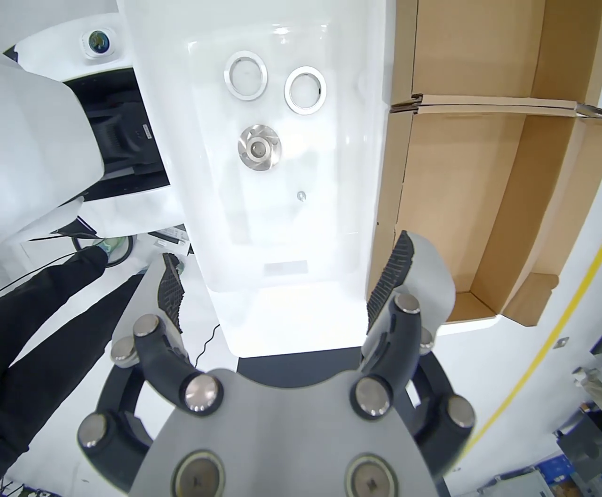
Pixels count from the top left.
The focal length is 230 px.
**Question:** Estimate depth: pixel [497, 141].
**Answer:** Maybe 29.8 cm.

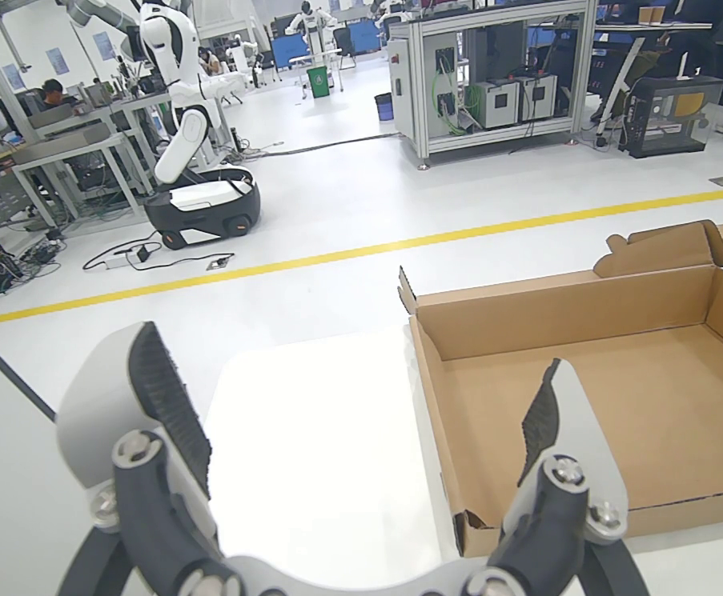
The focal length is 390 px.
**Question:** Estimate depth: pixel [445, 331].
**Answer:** Maybe 41.1 cm.

